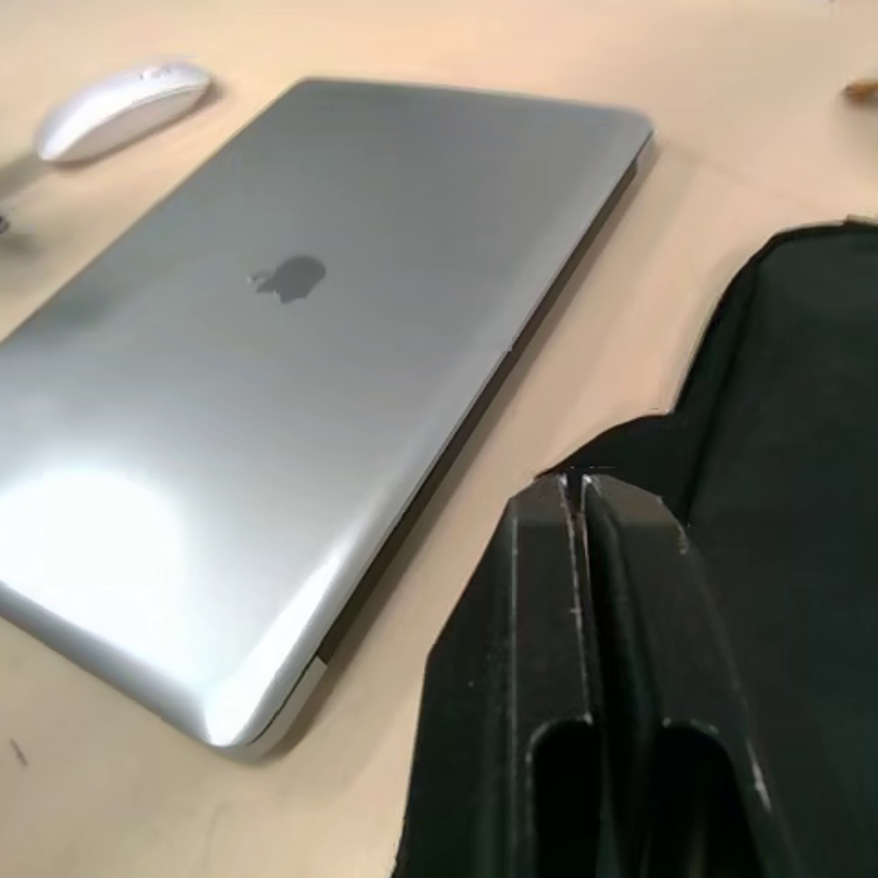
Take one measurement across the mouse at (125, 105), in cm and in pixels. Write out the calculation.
Physical span ≈ 10.7 cm
Edges: (37, 148), (204, 69)
Span in the image = √((204 − 37)² + (148 − 69)²) = 185 px
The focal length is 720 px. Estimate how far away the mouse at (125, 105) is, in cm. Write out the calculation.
Distance = focal length × physical span / span in the image = 720 × 10.7 / 185 = 41.6 cm
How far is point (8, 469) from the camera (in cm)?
24.4
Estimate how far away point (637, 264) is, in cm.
28.2
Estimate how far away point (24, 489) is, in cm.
23.8
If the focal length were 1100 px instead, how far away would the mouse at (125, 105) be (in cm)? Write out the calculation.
Distance = focal length × physical span / span in the image = 1100 × 10.7 / 185 = 63.6 cm
